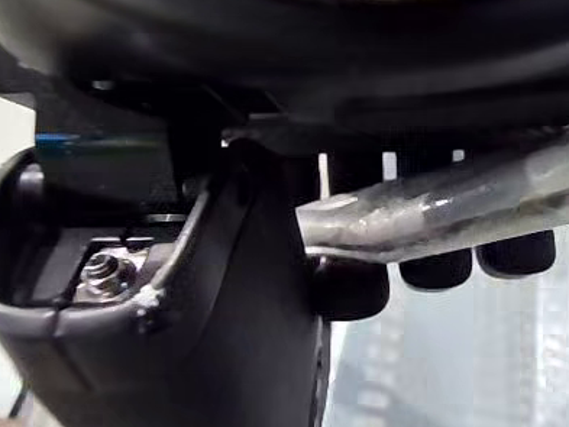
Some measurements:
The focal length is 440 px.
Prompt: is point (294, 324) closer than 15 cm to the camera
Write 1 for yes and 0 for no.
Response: 1

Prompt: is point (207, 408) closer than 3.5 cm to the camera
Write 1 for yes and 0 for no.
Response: 0

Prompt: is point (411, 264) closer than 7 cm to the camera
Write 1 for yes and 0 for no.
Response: 0

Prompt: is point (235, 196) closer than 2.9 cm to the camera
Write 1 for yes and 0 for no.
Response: 0

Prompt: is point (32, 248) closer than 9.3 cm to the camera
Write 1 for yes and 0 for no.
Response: 1

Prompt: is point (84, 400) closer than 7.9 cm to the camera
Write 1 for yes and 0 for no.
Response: 1

